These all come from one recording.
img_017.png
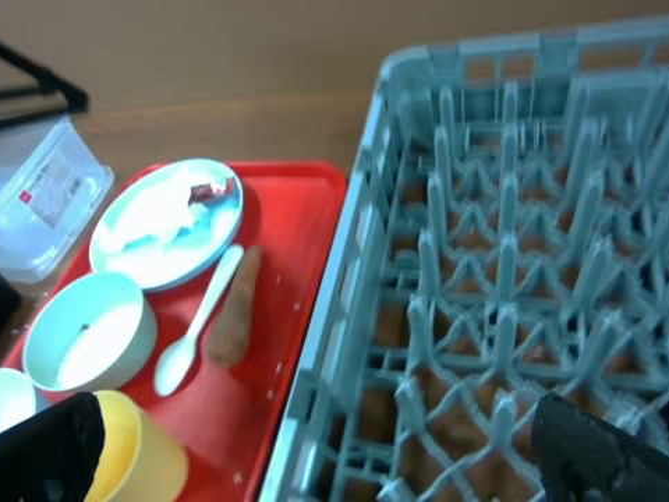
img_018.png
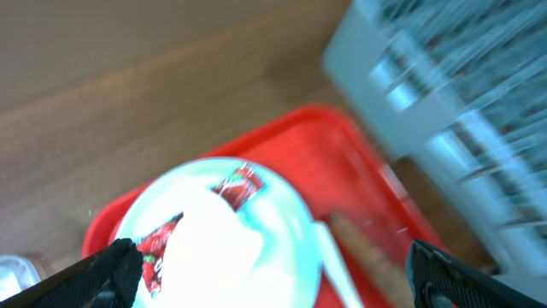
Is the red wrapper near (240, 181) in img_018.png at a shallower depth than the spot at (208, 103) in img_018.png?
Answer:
Yes
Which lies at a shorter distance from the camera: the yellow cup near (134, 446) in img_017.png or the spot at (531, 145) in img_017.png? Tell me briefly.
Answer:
The yellow cup near (134, 446) in img_017.png is closest.
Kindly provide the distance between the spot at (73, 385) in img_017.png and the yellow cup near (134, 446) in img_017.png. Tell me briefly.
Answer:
The distance is about 16.0 centimeters.
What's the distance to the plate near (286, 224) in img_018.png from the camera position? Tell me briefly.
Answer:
Roughly 27.2 centimeters from the viewpoint.
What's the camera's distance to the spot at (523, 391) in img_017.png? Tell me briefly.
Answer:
The camera is 30.7 centimeters from the spot at (523, 391) in img_017.png.
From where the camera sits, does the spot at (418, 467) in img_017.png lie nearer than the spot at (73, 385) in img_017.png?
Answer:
Yes
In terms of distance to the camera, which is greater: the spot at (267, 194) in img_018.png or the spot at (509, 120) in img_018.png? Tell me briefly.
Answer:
The farther one is the spot at (509, 120) in img_018.png.
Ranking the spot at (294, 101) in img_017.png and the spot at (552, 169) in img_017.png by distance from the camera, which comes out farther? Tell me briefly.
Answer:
The spot at (294, 101) in img_017.png is more distant.
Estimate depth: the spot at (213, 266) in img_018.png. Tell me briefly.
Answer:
Maybe 26.0 centimeters.
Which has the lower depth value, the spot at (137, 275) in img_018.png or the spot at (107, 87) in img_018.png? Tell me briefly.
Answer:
The spot at (137, 275) in img_018.png.
